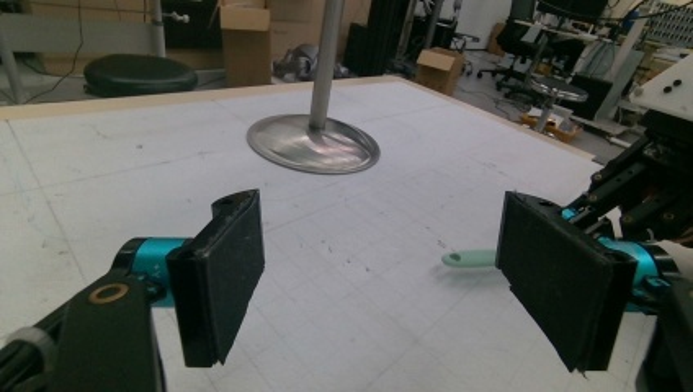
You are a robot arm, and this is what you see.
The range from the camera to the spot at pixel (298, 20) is 2828 mm.
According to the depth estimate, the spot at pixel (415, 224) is 301 mm from the camera.
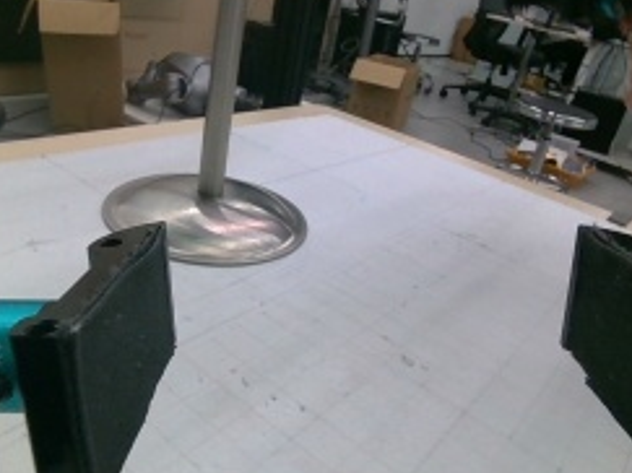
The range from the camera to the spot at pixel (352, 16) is 3714 mm.
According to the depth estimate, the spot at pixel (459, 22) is 4138 mm from the camera.
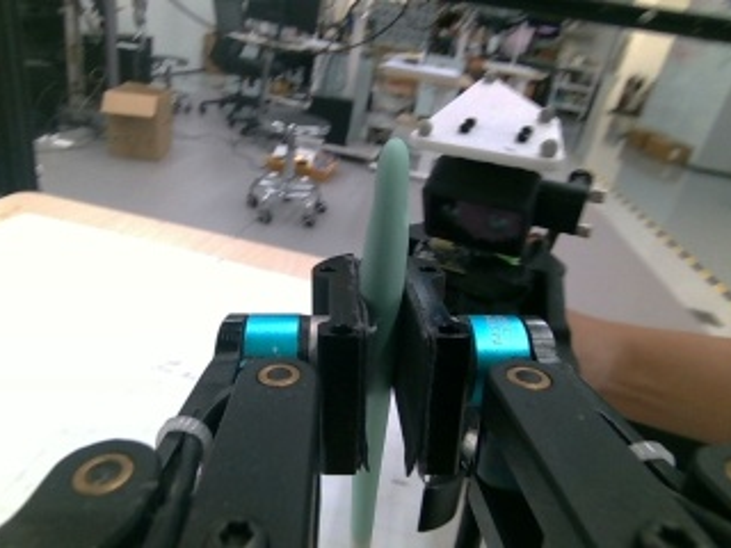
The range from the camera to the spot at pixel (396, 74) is 3335 mm.
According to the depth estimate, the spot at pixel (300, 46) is 3556 mm from the camera.
